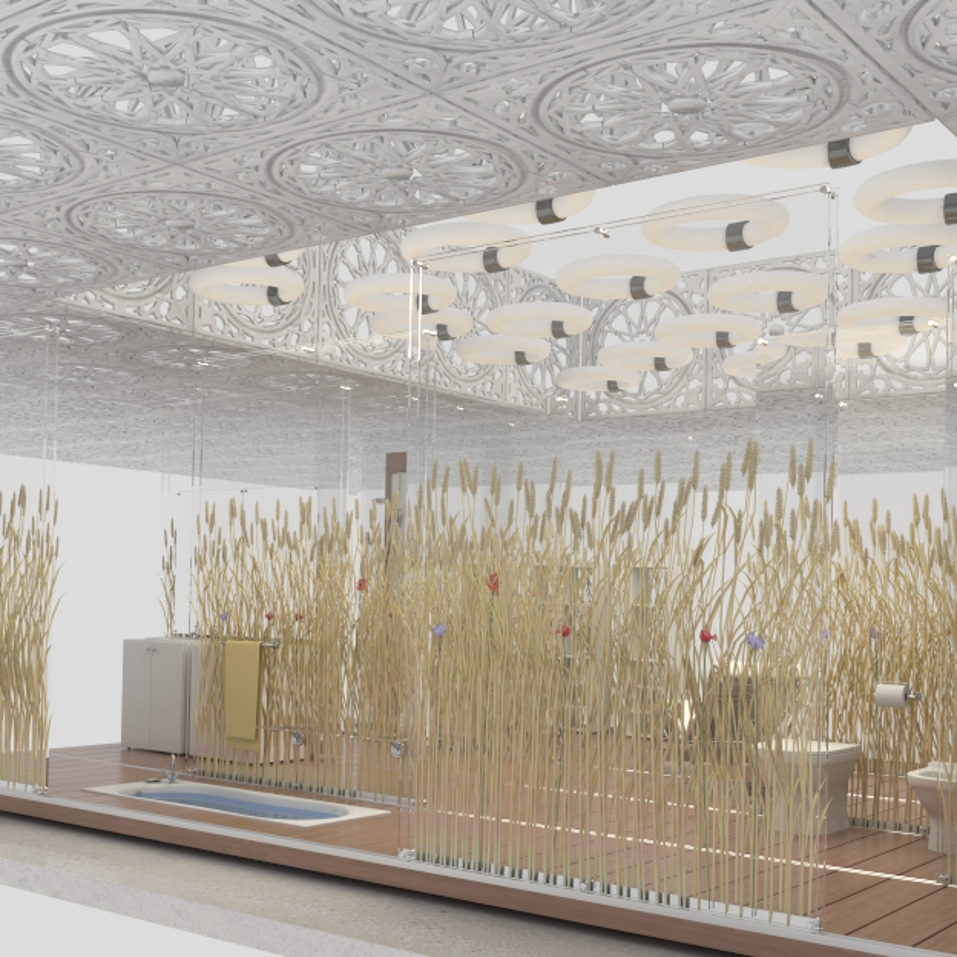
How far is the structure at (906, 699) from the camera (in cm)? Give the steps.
Edges: (874, 697), (921, 700)
Physical size ≈ 23.8 cm
Apparent size = √((921 - 874)² + (700 - 697)²) = 47 px
Focal length ≈ 1360 px
Distance from the camera = focal length · physical size / apparent size = 1360 · 23.8 / 47 = 688.7 cm
